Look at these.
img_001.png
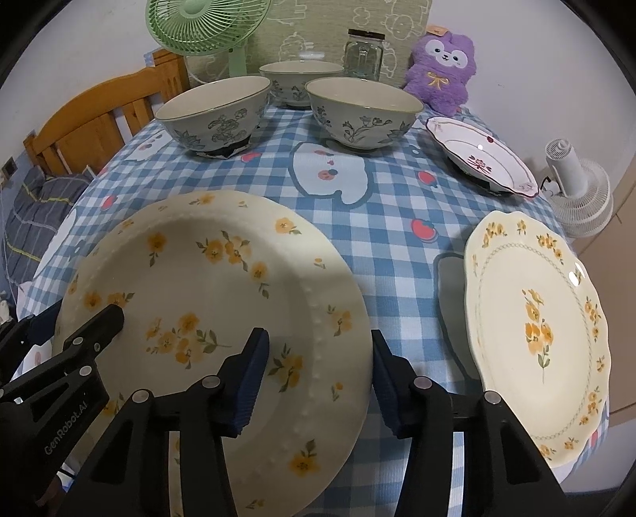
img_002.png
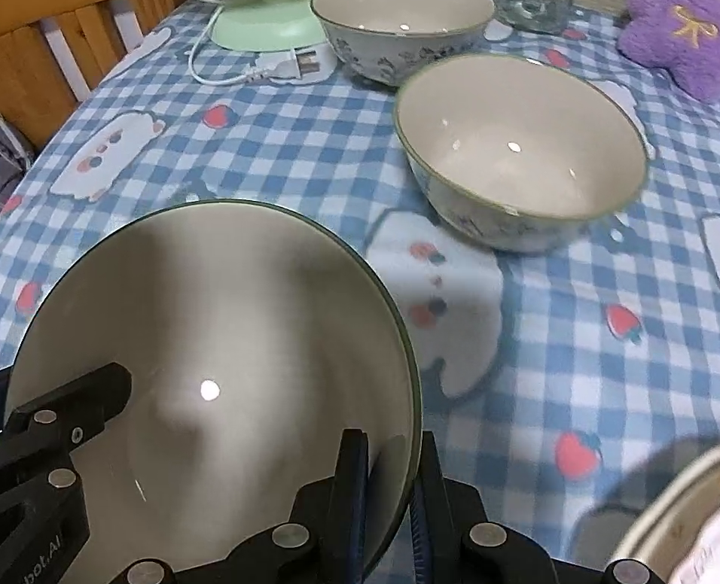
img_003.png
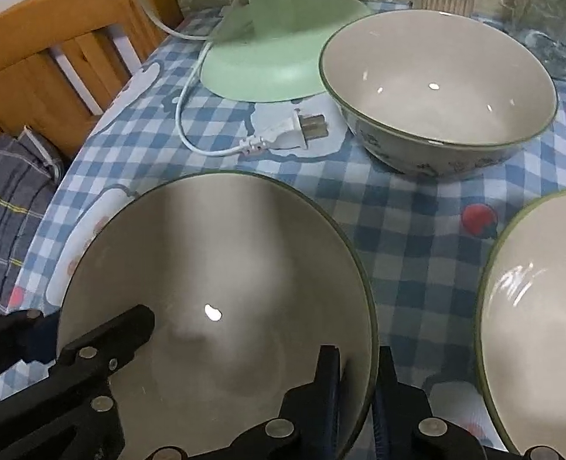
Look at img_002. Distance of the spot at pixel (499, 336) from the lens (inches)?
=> The distance between the lens and the spot at pixel (499, 336) is 8.7 inches.
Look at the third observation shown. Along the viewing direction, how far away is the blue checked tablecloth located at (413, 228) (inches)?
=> The range from the camera to the blue checked tablecloth located at (413, 228) is 7.6 inches.
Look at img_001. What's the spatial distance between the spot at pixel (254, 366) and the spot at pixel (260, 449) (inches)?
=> The direct distance between the spot at pixel (254, 366) and the spot at pixel (260, 449) works out to 1.6 inches.
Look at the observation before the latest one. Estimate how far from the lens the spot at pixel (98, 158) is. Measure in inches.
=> The range from the camera to the spot at pixel (98, 158) is 12.3 inches.
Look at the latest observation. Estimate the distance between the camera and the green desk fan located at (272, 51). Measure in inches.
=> The z-distance from the camera to the green desk fan located at (272, 51) is 10.7 inches.
